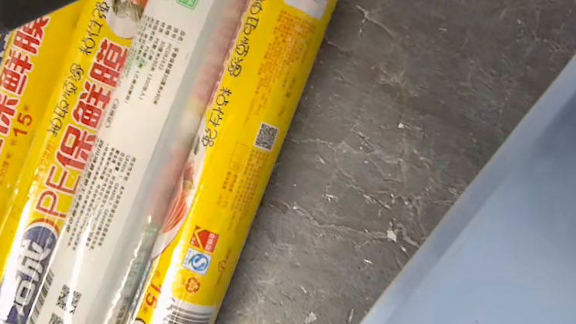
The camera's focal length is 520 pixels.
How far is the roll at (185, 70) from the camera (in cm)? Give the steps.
Actual size ≈ 4.2 cm
Opposite edges: (132, 50), (215, 82)
Size in the image = √((215 - 132)² + (82 - 50)²) = 89 px
Distance = focal length × actual size / size in the image = 520 × 4.2 / 89 = 24.5 cm
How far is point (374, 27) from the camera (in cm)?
26.0
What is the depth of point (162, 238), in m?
0.24
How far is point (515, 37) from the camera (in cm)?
23.6
